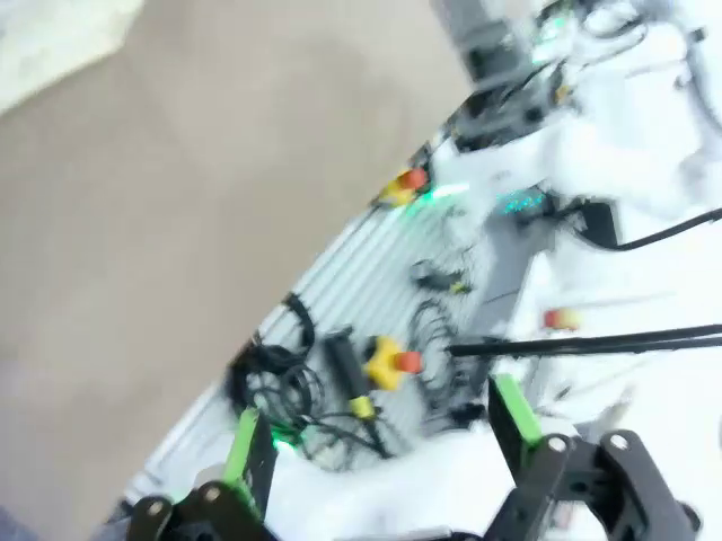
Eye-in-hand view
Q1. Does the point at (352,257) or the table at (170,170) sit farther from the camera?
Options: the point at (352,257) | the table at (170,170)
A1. the point at (352,257)

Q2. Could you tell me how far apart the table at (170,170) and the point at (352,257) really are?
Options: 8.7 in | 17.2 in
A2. 17.2 in

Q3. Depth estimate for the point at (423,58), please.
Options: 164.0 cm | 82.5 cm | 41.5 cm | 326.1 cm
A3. 82.5 cm

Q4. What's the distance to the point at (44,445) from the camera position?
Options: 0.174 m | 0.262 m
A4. 0.262 m

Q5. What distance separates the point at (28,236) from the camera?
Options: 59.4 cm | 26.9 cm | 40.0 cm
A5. 26.9 cm

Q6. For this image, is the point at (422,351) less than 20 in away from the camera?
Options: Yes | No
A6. No

